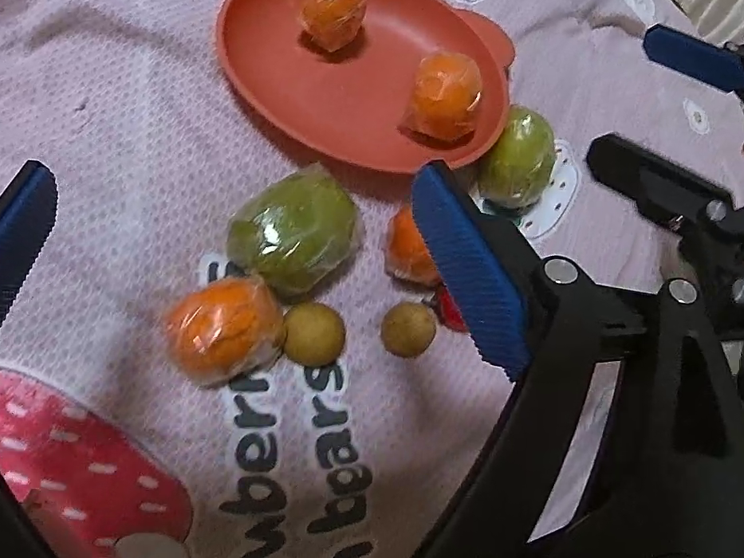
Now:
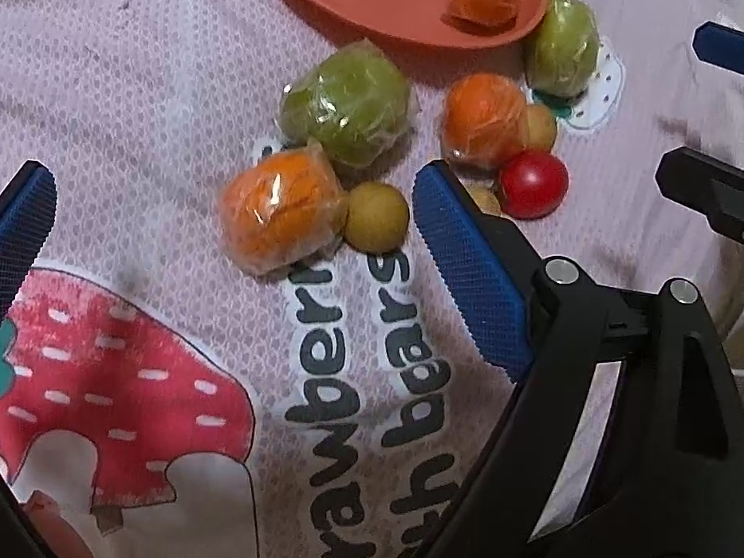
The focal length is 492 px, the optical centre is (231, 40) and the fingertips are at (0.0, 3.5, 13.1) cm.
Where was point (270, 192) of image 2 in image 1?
[210, 323]
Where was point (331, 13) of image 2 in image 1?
[285, 131]
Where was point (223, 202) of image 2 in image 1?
[168, 322]
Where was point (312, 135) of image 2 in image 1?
[255, 267]
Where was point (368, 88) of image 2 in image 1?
[313, 222]
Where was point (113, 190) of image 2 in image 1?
[65, 302]
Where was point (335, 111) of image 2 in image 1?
[279, 243]
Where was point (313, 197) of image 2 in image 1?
[252, 329]
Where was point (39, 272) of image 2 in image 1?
out of view
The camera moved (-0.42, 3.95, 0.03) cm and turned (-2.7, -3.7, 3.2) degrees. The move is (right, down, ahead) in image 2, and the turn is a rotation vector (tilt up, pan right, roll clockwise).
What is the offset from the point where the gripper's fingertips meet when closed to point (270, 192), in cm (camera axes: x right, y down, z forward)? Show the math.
Match in image 1: (210, 323)
Lens distortion: too large to triangulate
Estimated depth ≈ 14.6 cm
Right of the camera ≈ 1.2 cm
Down from the camera ≈ 4.7 cm
From the fingertips = (right, down, depth) − fingertips = (1.2, 4.7, 14.6) − (0.0, 3.5, 13.1) = (1.2, 1.2, 1.5) cm
Is that point where the fingertips would close? maybe
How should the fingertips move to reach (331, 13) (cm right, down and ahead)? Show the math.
Match in image 1: (285, 131)
Lens distortion: small
Corrected for the turn = (285, 131) rotated by (2.7, 3.7, -3.2) degrees = (321, 104)
Parallax in y = 104 − 13 = 91 px
Pixels from centre = 104 − 40 = 64 px
Depth = (focal length × move down − pixels from centre × move ahead) / parallax = (492 × 3.95 − 64 × 0.03) / 91 = (1943.4 − 1.92) / 91 = 1941.48 / 91 = 21.3 cm
Right of the camera = (x − centre x) × depth / focal length = (331 − 231) × 21.3 / 492 = 4.3 cm
Down from the camera = (y − centre y) × depth / focal length = (13 − 40) × 21.3 / 492 = -1.2 cm
From the fingertips = (right, down, depth) − fingertips = (4.3, -1.2, 21.3) − (0.0, 3.5, 13.1) = (4.3, -4.7, 8.2) cm
Is that point where the fingertips would close? no
